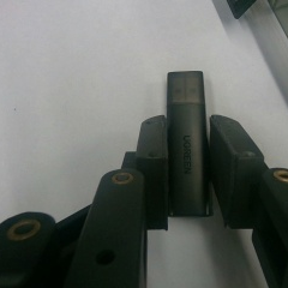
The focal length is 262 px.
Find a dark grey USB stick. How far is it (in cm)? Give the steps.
Pixel: (187, 102)
Edge pixels: (186, 71), (190, 216)
Apparent size = sqrt((190 - 186)^2 + (216 - 71)^2) = 145 px
Real size: about 5.7 cm
Distance = focal length * real size / apparent size = 262 * 5.7 / 145 = 10.3 cm
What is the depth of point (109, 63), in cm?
12.6
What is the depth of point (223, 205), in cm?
8.3
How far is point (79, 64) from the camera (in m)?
0.127
